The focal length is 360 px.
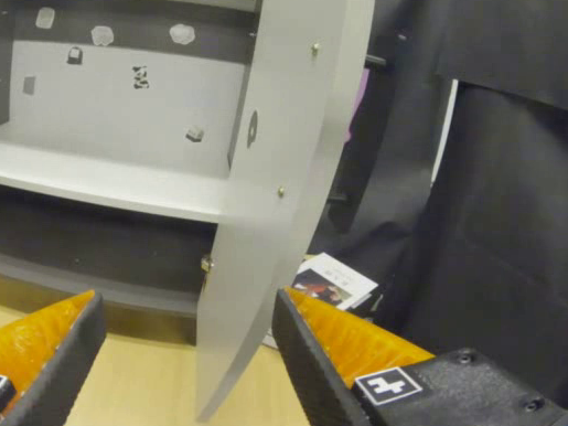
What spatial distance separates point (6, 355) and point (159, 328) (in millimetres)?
618

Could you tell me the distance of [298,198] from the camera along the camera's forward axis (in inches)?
8.06

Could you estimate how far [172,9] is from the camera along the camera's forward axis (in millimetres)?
544

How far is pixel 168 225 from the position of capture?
2.542 ft

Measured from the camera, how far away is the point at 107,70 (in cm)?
57.7

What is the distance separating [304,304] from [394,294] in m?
1.194

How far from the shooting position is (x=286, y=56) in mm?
257

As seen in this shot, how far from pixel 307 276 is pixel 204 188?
33.8cm

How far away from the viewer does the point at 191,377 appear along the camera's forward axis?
558 mm

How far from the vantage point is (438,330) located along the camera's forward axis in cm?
95.0

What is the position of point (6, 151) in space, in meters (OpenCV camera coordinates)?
(-0.474, -0.107, 0.467)

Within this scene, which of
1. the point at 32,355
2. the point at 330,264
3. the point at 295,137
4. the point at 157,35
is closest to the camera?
the point at 32,355

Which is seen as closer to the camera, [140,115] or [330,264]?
[140,115]

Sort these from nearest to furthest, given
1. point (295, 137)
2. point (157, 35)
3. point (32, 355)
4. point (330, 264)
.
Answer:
point (32, 355) < point (295, 137) < point (157, 35) < point (330, 264)

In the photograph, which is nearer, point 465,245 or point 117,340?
point 117,340

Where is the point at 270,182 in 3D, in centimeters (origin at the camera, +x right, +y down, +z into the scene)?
(-1.0, -2.6, 26.8)

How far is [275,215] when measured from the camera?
0.813 feet

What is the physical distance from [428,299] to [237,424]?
0.731 metres

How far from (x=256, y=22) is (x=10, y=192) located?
68.8 cm

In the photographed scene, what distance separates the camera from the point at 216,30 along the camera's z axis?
585 millimetres

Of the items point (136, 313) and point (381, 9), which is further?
point (381, 9)

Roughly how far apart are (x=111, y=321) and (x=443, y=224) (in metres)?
0.912

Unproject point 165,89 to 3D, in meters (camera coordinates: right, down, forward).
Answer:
(-0.223, -0.271, 0.624)
